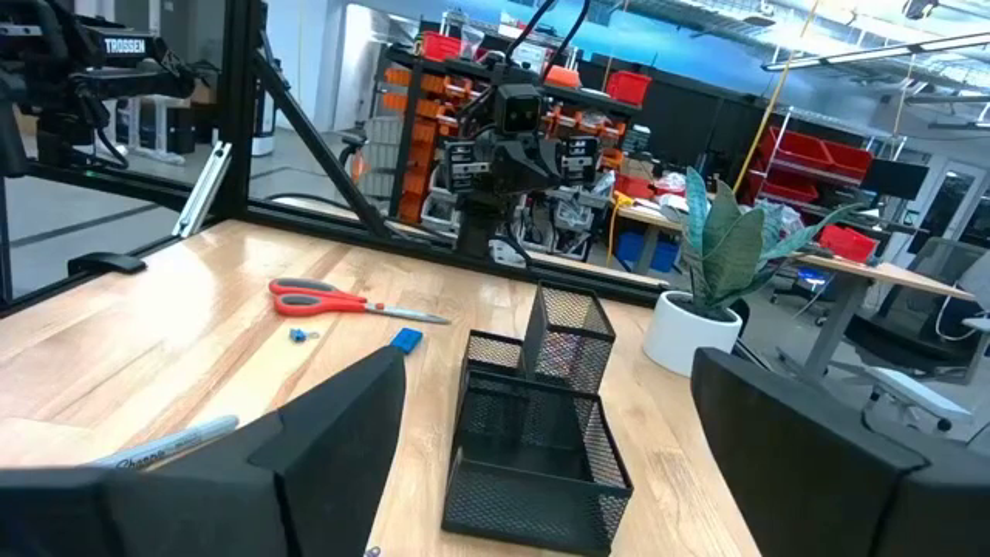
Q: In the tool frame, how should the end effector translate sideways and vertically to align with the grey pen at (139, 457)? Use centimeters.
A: The gripper should go 21.0 cm to the left and 13.3 cm down.
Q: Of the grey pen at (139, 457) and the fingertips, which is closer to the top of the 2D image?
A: The fingertips are closer to the top edge than the grey pen at (139, 457).
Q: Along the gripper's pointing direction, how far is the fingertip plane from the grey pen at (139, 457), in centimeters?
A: 12.7 cm or so.
